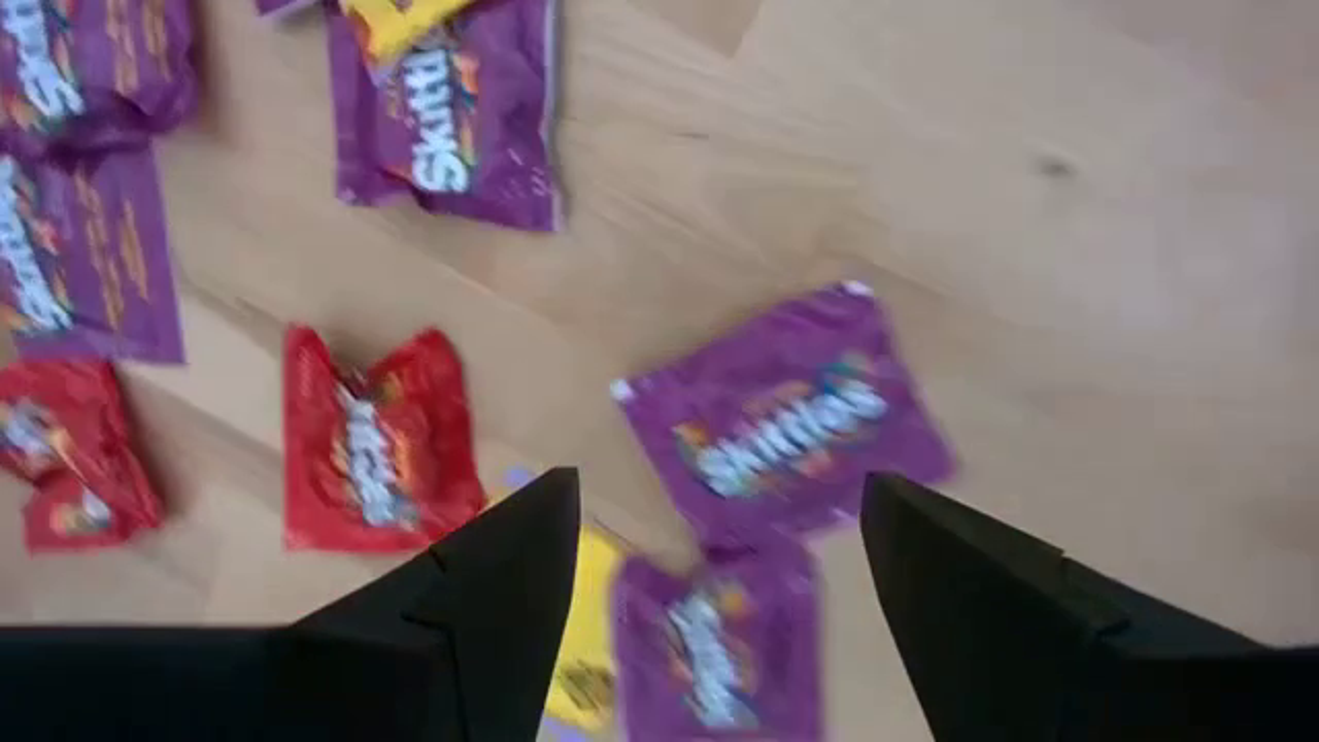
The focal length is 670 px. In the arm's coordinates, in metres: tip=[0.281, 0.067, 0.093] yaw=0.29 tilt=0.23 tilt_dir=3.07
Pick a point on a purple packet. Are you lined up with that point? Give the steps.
Purple packet: pixel (784, 440)
Spot straight below the gripper: (764, 352)
Error right in the picture ≈ 0.008 m
Error up in the picture ≈ -0.025 m
Picture right, in the arm's axes = (cos(yaw), sin(yaw)) = (cos(0.29), sin(0.29)) = (0.958, 0.286)
Picture up, in the arm's axes = (-sin(yaw), cos(yaw)) = (-0.286, 0.958)
Move = error right * picture right + error up * picture up = 0.008 * (0.958, 0.286) + (-0.025) * (-0.286, 0.958) = (0.015, -0.022) m
New position = tip + move = (0.281, 0.067) + (0.015, -0.022) = (0.296, 0.045) m
Length of the move = sqrt(0.015^2 + (-0.022)^2) = 0.027 m
Lined up (within 0.02 m)? 0.027 >= 0.02, so no
